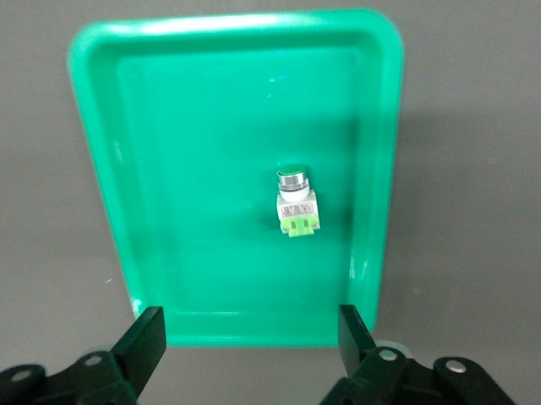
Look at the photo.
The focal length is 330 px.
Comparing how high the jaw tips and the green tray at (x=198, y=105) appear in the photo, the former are lower.
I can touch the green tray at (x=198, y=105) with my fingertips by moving 57 mm left, 141 mm up and 144 mm forward.
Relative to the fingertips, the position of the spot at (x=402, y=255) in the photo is higher.
